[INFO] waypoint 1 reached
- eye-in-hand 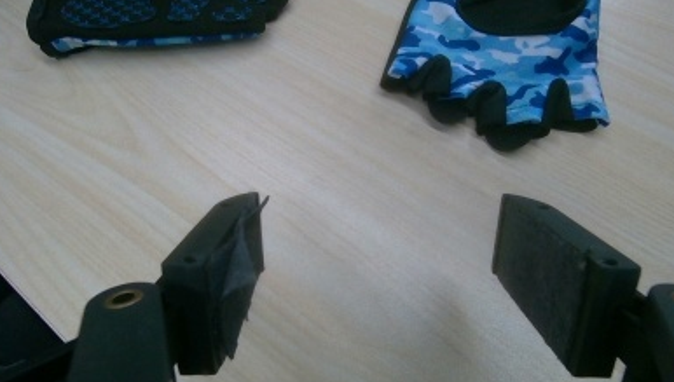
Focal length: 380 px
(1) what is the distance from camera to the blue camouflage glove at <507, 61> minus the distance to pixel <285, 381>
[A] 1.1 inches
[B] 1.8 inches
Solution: [B] 1.8 inches
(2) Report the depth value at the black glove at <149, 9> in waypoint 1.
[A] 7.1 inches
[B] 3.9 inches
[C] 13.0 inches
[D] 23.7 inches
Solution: [A] 7.1 inches
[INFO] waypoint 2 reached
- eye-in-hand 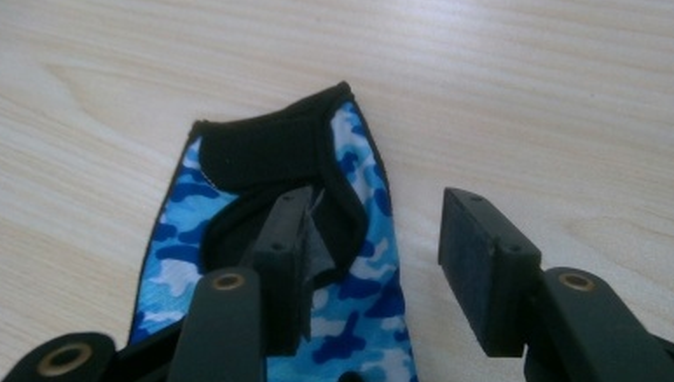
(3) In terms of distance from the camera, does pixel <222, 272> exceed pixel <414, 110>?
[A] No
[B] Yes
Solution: [A] No
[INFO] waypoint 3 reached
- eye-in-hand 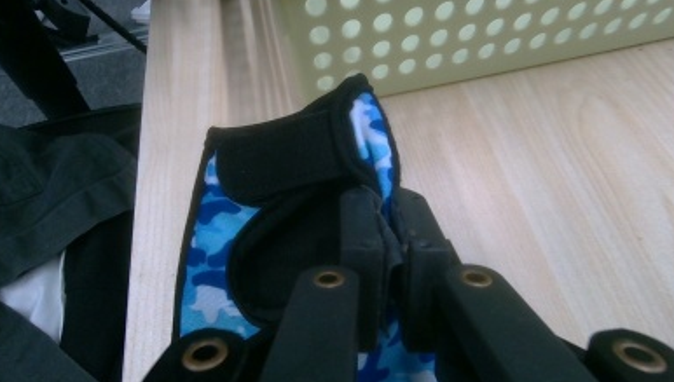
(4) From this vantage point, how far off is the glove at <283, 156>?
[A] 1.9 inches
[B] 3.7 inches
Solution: [B] 3.7 inches
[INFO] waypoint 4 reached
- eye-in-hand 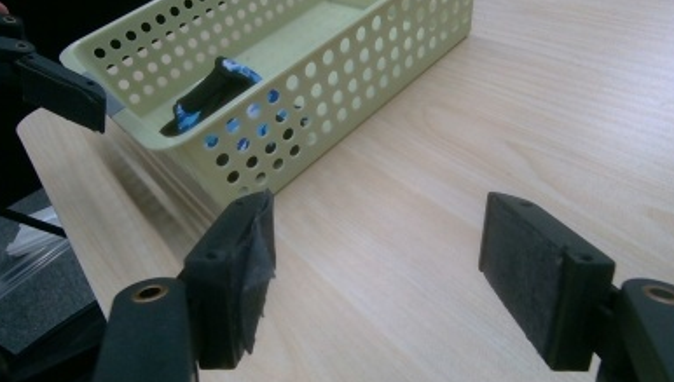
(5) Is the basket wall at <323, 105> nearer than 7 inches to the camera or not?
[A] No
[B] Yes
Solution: [A] No
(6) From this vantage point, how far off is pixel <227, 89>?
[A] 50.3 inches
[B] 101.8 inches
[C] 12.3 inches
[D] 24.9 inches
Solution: [C] 12.3 inches
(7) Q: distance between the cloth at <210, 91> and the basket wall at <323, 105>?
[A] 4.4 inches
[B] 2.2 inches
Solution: [A] 4.4 inches
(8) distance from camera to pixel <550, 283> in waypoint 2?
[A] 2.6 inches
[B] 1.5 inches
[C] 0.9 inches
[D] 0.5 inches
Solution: [A] 2.6 inches
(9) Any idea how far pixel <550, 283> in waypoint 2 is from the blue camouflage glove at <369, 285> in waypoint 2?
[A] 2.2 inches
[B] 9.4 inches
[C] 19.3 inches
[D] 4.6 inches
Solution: [A] 2.2 inches
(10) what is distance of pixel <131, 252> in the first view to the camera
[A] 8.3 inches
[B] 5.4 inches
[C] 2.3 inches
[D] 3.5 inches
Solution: [B] 5.4 inches
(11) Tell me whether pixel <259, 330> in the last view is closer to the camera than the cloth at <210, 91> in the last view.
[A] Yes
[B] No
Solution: [A] Yes
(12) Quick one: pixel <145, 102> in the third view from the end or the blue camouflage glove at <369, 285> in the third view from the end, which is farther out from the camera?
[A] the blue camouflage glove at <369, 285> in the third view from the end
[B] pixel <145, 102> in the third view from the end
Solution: [B] pixel <145, 102> in the third view from the end
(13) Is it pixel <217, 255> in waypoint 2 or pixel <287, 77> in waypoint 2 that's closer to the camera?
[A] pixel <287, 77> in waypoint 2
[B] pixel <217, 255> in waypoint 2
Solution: [B] pixel <217, 255> in waypoint 2
